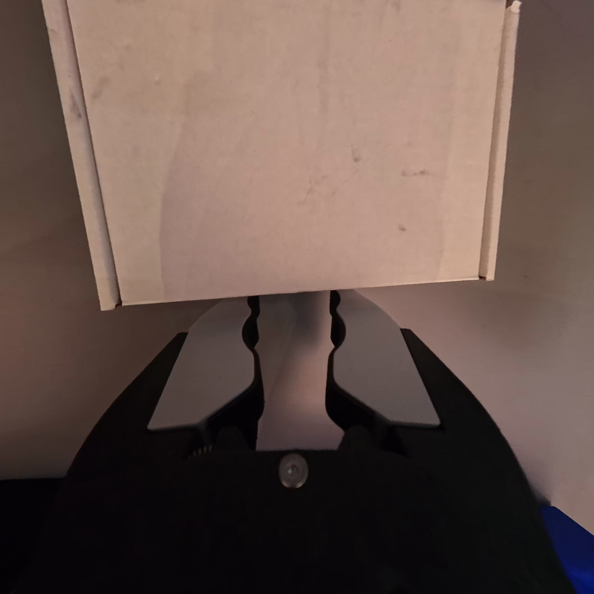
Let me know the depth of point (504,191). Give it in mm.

164 mm

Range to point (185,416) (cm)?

6.4 cm

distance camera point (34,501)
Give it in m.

0.138 m

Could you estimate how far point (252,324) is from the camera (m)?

0.104 m

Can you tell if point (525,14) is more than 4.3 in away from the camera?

yes

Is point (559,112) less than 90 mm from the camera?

no

